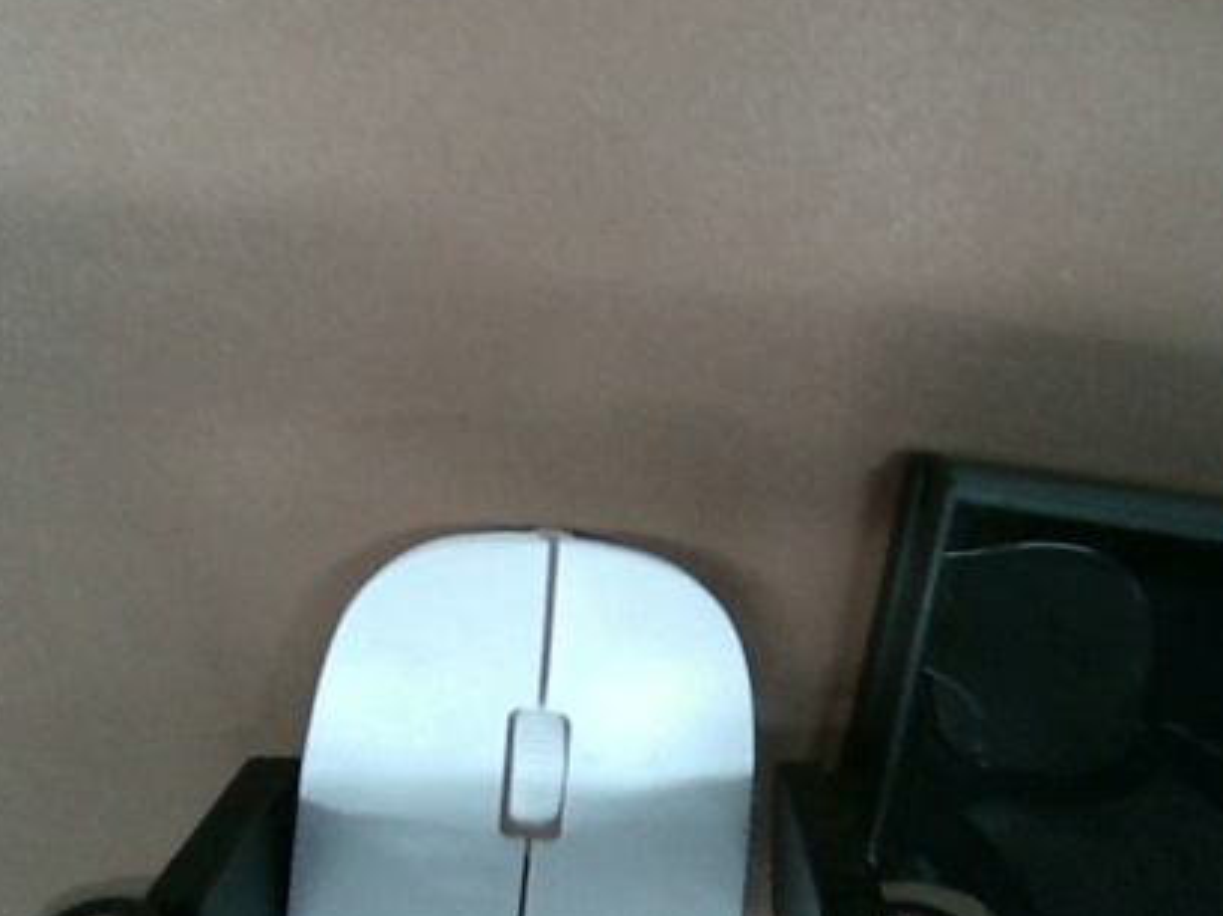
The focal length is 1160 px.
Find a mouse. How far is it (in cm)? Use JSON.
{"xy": [517, 878], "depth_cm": 14.3}
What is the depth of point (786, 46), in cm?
14.6
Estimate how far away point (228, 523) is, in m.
0.150
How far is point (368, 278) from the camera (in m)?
0.146
